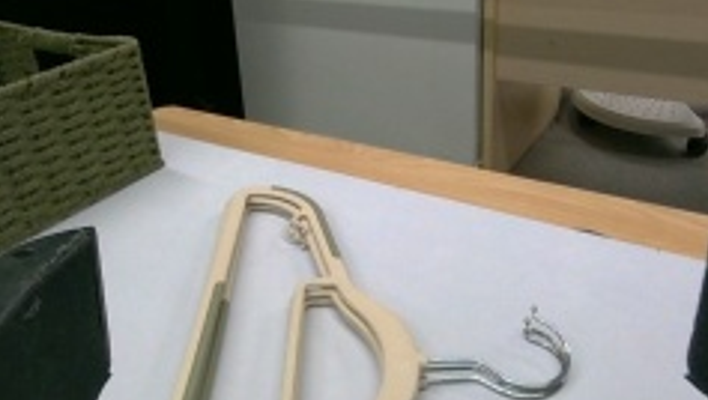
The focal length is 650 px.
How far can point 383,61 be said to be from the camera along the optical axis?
170.7 centimetres

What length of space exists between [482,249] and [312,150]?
25.6cm

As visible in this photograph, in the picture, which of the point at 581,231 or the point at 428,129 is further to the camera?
the point at 428,129

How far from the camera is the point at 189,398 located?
0.331 meters

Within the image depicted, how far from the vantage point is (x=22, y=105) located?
0.484m

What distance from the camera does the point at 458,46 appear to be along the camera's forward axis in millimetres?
1576

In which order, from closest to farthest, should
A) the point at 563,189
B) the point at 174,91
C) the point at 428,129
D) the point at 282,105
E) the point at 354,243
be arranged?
the point at 354,243
the point at 563,189
the point at 174,91
the point at 428,129
the point at 282,105

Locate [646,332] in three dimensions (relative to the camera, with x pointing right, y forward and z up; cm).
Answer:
(16.7, 37.1, -7.6)

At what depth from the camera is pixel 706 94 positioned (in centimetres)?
136.2

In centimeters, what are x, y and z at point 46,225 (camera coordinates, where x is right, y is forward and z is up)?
(-24.9, 51.8, -2.1)

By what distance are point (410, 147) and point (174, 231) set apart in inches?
52.36

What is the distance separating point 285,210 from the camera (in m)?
0.516

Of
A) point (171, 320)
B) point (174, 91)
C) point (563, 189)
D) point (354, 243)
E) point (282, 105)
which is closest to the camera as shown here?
point (171, 320)

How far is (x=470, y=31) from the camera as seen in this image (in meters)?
1.543

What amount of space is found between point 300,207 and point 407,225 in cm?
8.7

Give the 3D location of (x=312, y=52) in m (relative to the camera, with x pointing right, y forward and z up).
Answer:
(-0.117, 1.820, 0.413)

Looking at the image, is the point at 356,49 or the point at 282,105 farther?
the point at 282,105

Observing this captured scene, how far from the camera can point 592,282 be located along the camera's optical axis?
41.4cm

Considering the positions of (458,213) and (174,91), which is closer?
(458,213)

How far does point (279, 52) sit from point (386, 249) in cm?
151.0

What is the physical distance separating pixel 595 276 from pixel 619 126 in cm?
161.9

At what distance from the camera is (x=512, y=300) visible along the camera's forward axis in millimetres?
404

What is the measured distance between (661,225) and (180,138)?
45.4cm
